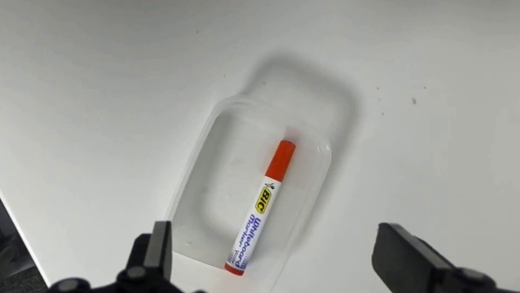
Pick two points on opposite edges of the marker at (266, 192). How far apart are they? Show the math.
Real span ~ 12.9 cm
Edge pixels: (232, 273), (289, 141)
Span in the image = sqrt((289 - 232)**2 + (273 - 141)**2) = 144 px
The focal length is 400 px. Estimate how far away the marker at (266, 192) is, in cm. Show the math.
Depth = focal length * real span / span in the image = 400 * 12.9 / 144 = 35.8 cm
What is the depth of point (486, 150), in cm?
40.1
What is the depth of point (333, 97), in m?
0.37
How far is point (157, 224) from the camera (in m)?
0.15
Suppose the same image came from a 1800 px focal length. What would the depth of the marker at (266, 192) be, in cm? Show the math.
Depth = focal length * real span / span in the image = 1800 * 12.9 / 144 = 161.2 cm
